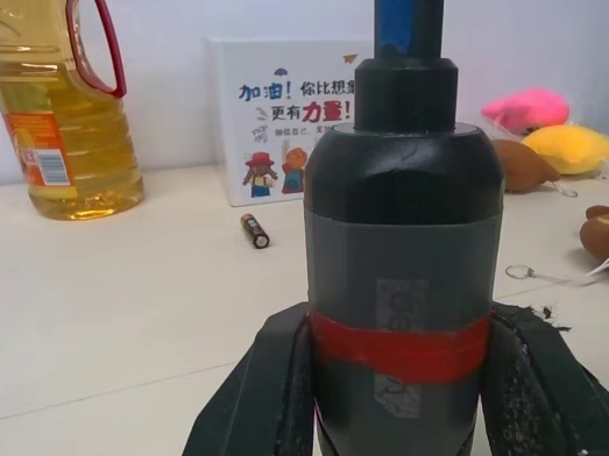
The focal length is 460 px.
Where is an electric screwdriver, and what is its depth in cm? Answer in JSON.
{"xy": [402, 226], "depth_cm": 6.9}
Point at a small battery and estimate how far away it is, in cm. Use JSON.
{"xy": [253, 232], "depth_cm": 37.6}
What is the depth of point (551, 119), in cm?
60.4
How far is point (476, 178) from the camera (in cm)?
7.0
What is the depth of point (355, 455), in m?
0.087
